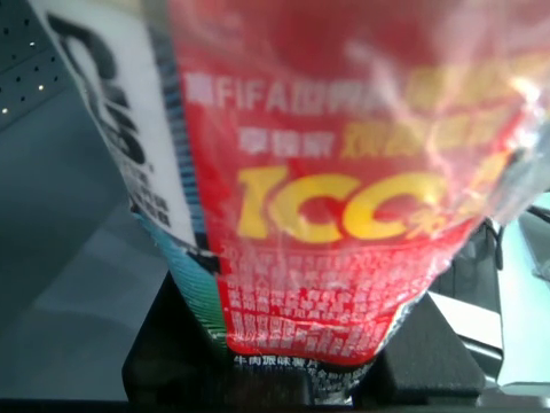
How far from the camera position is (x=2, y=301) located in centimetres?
26.8

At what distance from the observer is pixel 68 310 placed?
0.28 metres

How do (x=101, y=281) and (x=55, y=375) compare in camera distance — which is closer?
(x=55, y=375)

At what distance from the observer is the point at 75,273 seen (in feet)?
0.99

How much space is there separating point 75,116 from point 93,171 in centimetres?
8.9

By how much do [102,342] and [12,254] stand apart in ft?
0.36

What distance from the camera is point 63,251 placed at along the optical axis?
0.31 metres

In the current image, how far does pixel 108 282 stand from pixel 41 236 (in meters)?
0.07

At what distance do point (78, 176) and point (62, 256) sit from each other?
97 mm

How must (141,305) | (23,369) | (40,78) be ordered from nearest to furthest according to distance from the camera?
(23,369), (141,305), (40,78)

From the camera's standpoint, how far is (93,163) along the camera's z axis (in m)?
0.39

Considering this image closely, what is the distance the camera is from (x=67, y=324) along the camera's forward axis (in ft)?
0.89

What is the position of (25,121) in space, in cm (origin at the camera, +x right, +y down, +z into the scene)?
(-26.9, -9.2, 38.7)

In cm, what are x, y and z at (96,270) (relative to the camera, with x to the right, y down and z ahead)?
(-15.2, 5.4, 30.9)

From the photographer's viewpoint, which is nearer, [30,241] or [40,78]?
[30,241]

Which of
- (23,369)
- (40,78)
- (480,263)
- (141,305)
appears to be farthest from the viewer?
(480,263)

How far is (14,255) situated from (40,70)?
0.21 metres

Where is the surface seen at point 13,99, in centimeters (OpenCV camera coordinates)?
(-26.8, -11.0, 36.6)

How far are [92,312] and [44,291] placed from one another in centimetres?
4.2

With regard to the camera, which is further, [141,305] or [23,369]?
[141,305]

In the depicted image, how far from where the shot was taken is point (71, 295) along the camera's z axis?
287 mm

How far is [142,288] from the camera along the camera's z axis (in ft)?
1.02

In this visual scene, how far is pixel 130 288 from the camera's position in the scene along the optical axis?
0.31 metres
